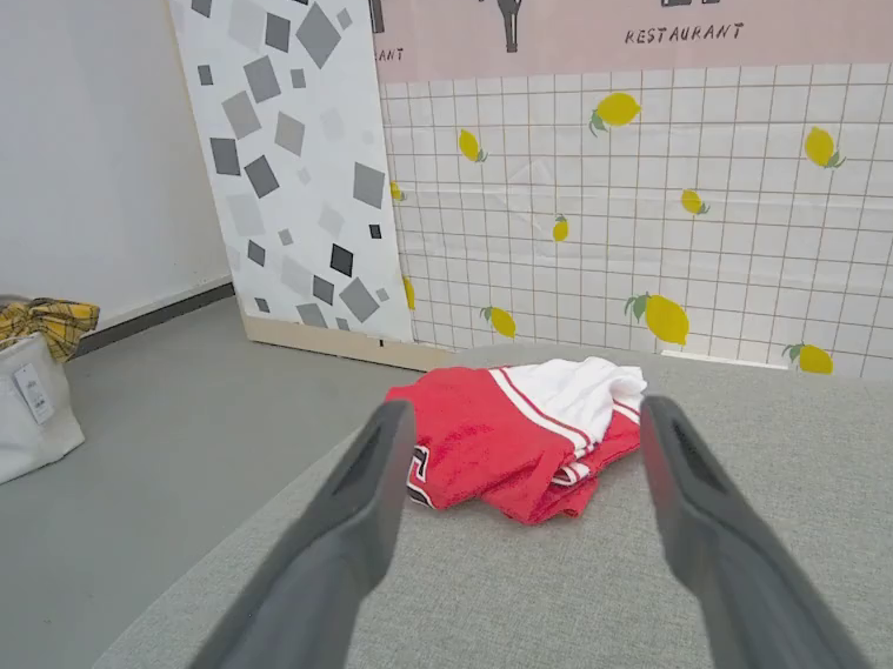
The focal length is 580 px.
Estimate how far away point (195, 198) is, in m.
1.833
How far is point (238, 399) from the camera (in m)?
1.371
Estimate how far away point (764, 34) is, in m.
0.822
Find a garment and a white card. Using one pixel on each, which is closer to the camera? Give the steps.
Garment: pixel (521, 427), depth ≈ 37.6 cm
White card: pixel (30, 386), depth ≈ 111.4 cm
Depths: 37.6 < 111.4
Closer: garment
